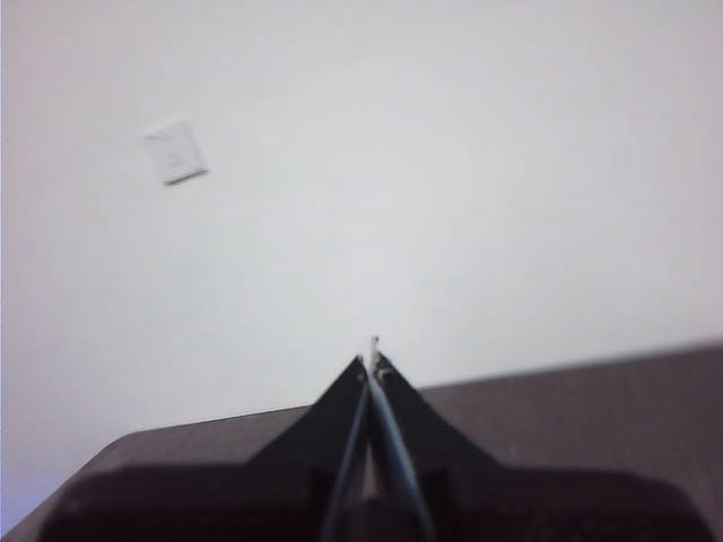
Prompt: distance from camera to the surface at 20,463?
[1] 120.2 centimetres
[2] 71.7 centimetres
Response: 1

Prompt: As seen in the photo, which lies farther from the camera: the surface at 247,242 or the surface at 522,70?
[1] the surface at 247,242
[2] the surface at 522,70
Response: 1

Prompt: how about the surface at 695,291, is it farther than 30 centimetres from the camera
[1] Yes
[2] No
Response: 1

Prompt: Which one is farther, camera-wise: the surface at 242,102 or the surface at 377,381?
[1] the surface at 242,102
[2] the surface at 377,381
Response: 1

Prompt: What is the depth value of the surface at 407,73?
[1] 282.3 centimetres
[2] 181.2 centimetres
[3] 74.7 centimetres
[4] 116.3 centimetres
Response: 3

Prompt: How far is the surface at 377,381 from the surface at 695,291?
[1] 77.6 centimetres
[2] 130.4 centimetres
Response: 1

